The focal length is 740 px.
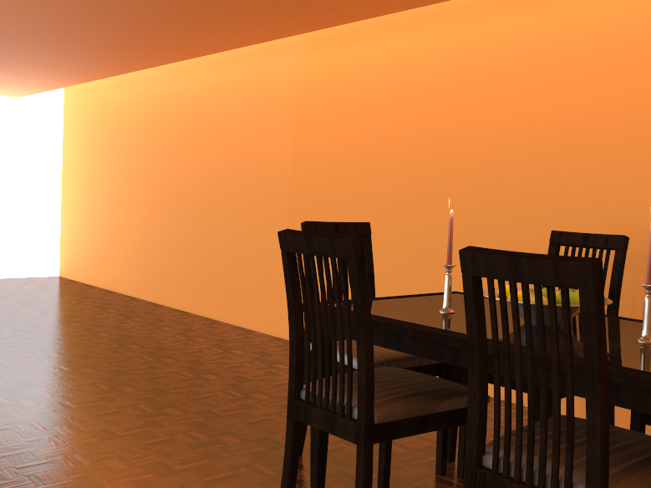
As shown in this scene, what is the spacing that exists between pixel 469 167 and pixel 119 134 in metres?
3.87

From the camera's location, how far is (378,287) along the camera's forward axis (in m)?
3.96

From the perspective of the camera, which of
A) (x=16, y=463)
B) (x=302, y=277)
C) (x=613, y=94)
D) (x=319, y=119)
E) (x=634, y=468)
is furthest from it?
(x=319, y=119)

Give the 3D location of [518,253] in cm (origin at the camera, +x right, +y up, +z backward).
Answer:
(34, -2, -128)

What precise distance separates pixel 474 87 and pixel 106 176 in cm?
414

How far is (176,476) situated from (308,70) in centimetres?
274

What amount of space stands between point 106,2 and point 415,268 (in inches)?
75.5

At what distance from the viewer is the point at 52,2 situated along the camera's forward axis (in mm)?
3404

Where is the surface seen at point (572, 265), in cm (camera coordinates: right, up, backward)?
(40, -3, -119)

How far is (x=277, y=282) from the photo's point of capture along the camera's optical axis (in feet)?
15.3

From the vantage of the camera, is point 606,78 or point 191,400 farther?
point 191,400

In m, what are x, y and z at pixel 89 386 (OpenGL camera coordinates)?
(-1.05, -0.63, -3.37)

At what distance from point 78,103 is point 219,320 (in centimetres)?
313

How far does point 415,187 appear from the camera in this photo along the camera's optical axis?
12.3 feet

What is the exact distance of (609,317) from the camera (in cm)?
207

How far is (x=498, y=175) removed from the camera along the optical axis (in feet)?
11.0

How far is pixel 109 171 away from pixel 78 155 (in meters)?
0.72

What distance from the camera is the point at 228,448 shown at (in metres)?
2.61

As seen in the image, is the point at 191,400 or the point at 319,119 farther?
the point at 319,119

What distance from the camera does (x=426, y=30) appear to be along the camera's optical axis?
3.67 metres

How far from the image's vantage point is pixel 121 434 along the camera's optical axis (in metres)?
2.72

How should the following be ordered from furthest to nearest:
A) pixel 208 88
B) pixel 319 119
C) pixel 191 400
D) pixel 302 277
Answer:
pixel 208 88, pixel 319 119, pixel 191 400, pixel 302 277

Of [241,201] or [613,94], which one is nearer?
[613,94]
